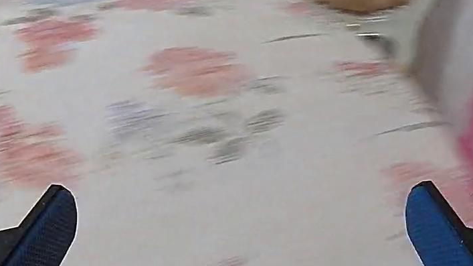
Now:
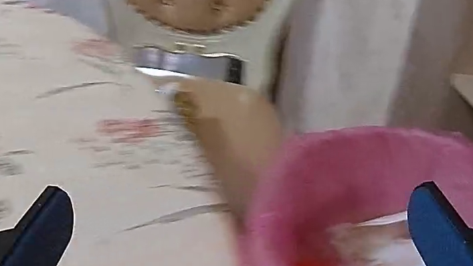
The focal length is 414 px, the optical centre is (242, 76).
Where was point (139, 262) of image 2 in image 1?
[395, 153]
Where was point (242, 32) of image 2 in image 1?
[393, 14]
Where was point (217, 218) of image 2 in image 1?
[443, 129]
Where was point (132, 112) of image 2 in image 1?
[359, 57]
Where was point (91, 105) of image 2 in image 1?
[320, 50]
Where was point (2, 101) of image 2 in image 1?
[238, 42]
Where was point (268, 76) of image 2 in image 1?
[413, 56]
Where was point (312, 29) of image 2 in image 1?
[452, 17]
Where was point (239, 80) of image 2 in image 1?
[387, 59]
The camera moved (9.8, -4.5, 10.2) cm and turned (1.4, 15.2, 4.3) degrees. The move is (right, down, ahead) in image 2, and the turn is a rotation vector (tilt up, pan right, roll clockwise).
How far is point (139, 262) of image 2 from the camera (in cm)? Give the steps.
Match in image 1: (395, 153)
Lens distortion: too large to triangulate
Depth by eye ≈ 21.2 cm
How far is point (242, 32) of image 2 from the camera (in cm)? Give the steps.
Match in image 1: (393, 14)
Lens distortion: too large to triangulate
Depth by eye ≈ 95.8 cm
